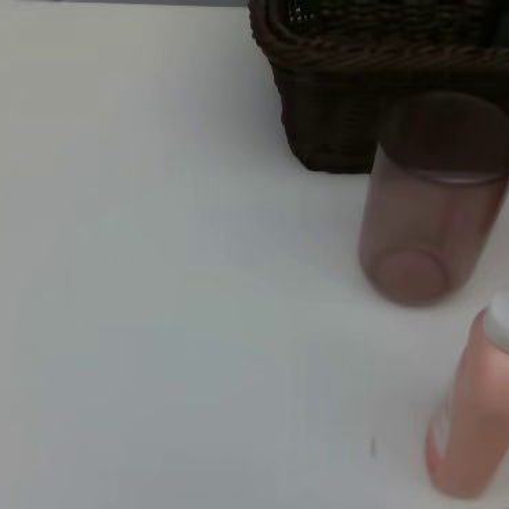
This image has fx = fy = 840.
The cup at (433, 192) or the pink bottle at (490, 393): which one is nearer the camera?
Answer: the pink bottle
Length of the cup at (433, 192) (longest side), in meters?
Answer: 0.112 m
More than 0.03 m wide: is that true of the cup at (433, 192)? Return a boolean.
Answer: true
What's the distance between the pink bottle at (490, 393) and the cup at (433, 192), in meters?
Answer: 0.107 m
